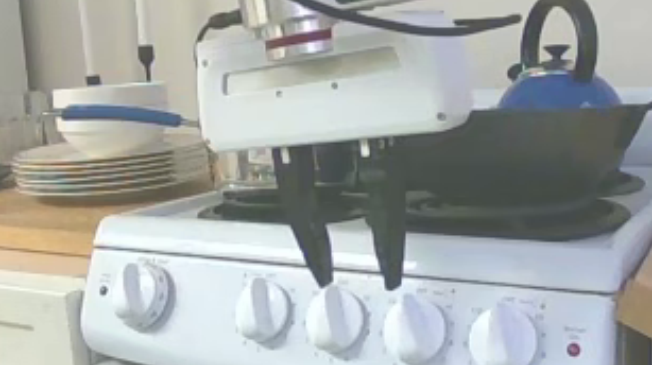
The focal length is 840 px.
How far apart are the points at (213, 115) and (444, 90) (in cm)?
18.3
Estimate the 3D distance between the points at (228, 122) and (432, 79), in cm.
16.5
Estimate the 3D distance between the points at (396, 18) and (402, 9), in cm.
0.6
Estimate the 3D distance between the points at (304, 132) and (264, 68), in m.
0.052
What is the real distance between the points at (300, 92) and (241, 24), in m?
0.073
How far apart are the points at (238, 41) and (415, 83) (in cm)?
13.7
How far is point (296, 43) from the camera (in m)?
0.522
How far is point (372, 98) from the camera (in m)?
0.513
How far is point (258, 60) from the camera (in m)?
0.557
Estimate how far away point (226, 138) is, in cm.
58.5
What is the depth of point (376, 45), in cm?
50.8
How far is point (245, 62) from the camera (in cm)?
56.4
